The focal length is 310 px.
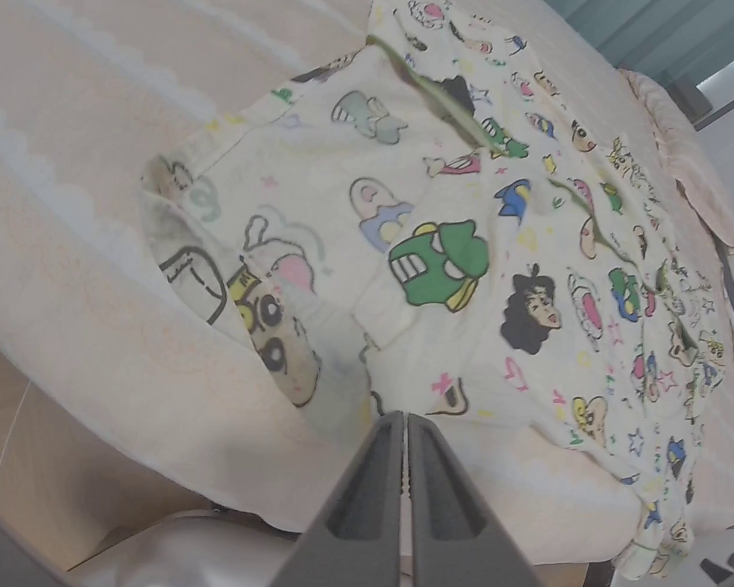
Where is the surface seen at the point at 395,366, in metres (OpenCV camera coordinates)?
(0.011, 0.029, 0.121)

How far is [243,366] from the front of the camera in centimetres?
11.2

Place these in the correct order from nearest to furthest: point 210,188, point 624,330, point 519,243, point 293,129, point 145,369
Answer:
1. point 145,369
2. point 210,188
3. point 293,129
4. point 519,243
5. point 624,330

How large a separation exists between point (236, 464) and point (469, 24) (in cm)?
43.2

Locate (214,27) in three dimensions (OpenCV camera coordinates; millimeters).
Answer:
(-104, -166, 146)

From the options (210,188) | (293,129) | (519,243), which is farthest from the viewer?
(519,243)

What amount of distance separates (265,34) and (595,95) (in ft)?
1.98

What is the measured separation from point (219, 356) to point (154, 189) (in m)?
0.07

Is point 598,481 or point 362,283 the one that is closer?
point 362,283

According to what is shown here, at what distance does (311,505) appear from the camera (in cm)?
11.6

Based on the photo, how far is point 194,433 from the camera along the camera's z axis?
0.347 ft

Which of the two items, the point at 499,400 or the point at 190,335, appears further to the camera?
the point at 499,400

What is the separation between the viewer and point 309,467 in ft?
0.38

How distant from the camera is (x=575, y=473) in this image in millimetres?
152

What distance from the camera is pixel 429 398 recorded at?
120 mm

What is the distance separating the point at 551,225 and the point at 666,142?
81.3cm

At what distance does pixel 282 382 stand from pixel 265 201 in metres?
0.08

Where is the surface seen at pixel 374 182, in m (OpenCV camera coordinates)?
(0.003, -0.057, 0.153)

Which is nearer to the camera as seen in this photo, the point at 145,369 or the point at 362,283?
the point at 145,369

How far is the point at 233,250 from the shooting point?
4.64 inches

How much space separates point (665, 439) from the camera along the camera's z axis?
0.19 meters

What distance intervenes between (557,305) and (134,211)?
0.24 meters

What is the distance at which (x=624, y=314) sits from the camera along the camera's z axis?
0.21 metres
